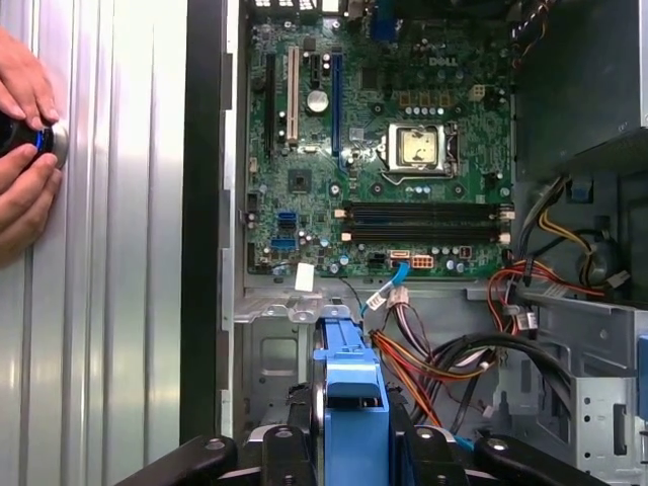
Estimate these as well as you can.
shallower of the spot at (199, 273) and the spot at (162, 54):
the spot at (199, 273)
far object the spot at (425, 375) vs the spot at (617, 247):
the spot at (617, 247)
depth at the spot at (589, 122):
10.8 inches
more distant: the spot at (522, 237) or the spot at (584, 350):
the spot at (522, 237)
